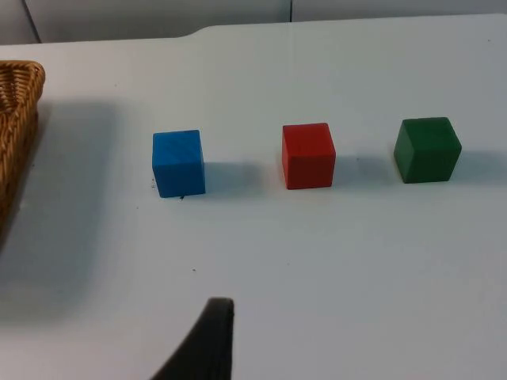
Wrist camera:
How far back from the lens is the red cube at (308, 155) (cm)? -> Around 47.2 centimetres.
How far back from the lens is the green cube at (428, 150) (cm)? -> Around 47.2 centimetres.
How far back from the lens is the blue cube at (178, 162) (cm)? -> Around 47.3 centimetres.
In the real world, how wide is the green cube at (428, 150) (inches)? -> 2.9 inches
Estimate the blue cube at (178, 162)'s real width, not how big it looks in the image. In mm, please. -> I'd say 49 millimetres.
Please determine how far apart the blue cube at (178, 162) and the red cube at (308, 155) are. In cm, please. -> Straight line: 12.7 centimetres.
